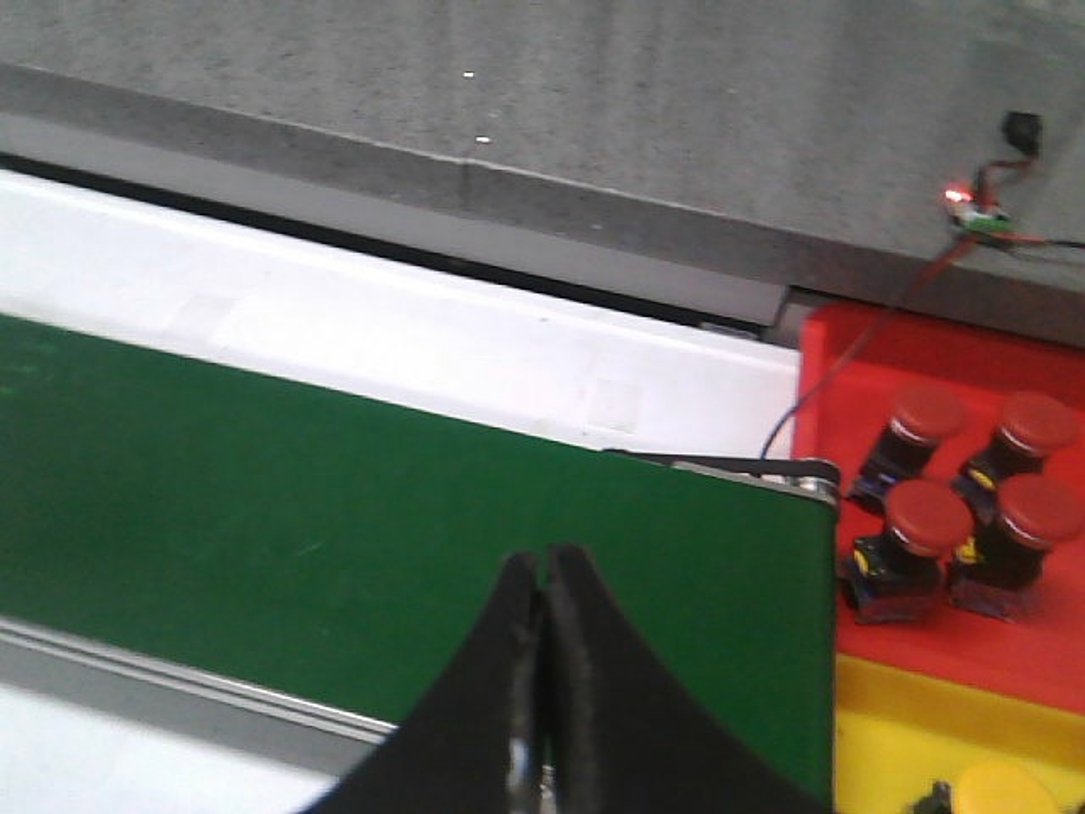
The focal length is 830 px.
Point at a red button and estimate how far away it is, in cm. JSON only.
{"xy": [928, 516], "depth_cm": 37.3}
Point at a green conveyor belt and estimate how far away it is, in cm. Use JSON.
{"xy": [295, 538], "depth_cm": 35.7}
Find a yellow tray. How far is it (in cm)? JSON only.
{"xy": [909, 728], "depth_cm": 38.2}
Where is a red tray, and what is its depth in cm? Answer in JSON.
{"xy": [1029, 660], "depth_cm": 40.9}
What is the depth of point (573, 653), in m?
0.09
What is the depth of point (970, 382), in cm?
53.9
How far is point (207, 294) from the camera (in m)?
0.56
